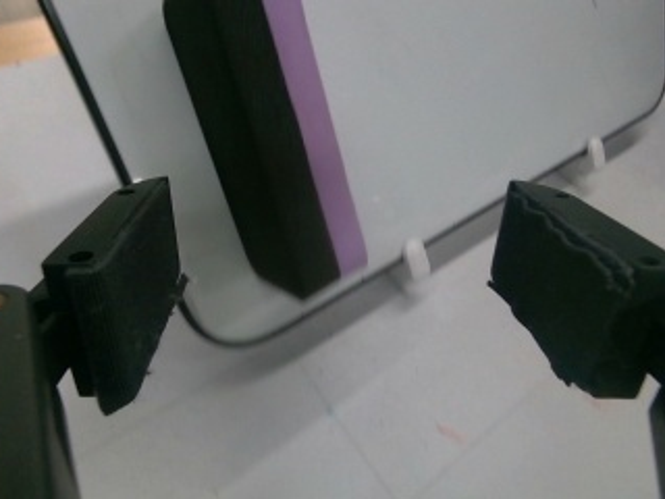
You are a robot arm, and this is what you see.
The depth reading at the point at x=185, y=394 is 20.7 centimetres.
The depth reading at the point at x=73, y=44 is 14.2 centimetres.
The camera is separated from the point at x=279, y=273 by 17.0 centimetres.
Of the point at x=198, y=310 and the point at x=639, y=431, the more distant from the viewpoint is the point at x=639, y=431.
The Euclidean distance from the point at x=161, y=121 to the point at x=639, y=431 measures 26.5 centimetres.
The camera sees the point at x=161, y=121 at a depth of 16.1 centimetres.
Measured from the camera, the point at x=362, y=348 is 23.4 centimetres away.
